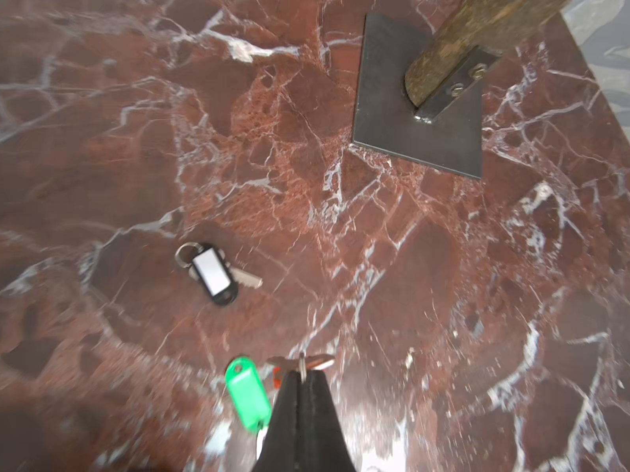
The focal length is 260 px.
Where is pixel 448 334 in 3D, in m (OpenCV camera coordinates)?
(0.119, 0.083, 0.244)

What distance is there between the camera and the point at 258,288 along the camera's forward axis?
0.678ft

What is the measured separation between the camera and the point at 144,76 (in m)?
0.210

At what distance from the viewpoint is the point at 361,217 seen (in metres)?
0.241

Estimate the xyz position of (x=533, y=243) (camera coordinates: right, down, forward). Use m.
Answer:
(0.230, 0.007, 0.289)

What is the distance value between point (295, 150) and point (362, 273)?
0.385 feet

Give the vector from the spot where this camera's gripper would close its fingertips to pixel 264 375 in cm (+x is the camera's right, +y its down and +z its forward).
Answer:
(-3.5, 4.8, 10.2)

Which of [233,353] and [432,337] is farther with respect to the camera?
[432,337]

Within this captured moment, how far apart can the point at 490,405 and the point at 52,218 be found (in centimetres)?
37.8

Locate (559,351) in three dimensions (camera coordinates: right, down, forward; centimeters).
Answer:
(24.2, 10.7, 27.3)

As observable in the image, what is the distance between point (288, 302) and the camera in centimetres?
21.1

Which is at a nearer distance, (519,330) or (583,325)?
(519,330)

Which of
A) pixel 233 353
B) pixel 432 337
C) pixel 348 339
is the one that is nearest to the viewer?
pixel 233 353

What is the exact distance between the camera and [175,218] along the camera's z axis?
0.199m

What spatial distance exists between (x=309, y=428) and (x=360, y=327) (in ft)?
0.532

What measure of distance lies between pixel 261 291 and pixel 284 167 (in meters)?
0.100

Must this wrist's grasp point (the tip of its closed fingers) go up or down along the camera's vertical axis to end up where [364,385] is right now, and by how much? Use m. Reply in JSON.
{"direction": "down", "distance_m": 0.063}

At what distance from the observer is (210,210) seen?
207mm

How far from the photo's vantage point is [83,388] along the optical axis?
0.167 m

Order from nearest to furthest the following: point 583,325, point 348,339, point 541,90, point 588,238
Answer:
1. point 348,339
2. point 583,325
3. point 588,238
4. point 541,90

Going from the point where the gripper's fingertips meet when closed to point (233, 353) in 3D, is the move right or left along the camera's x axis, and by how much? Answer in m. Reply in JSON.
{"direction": "left", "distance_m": 0.057}

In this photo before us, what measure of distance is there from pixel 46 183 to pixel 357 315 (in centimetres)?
25.0

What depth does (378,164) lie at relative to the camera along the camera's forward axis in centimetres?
25.5

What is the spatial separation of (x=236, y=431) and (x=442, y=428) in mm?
169

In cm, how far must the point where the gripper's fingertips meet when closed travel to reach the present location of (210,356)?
12.3

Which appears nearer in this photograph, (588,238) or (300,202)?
(300,202)

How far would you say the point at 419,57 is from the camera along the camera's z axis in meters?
0.246
